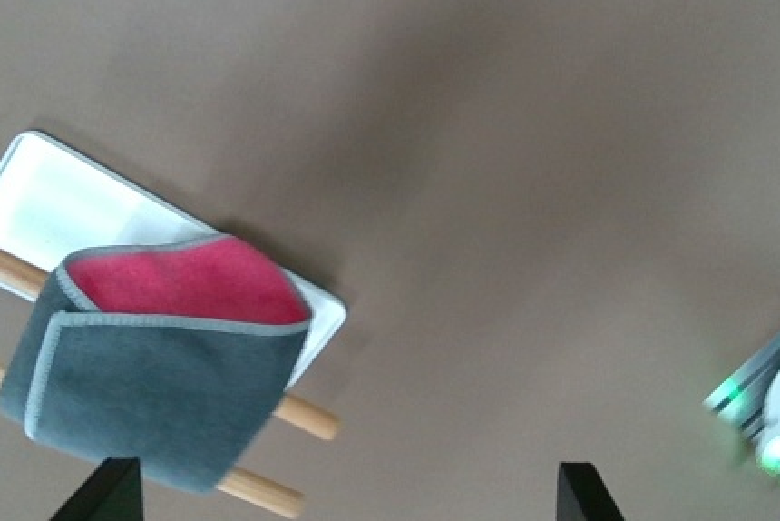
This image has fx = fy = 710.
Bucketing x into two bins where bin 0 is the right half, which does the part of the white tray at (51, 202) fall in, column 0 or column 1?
column 1
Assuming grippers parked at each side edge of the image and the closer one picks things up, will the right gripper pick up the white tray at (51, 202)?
no
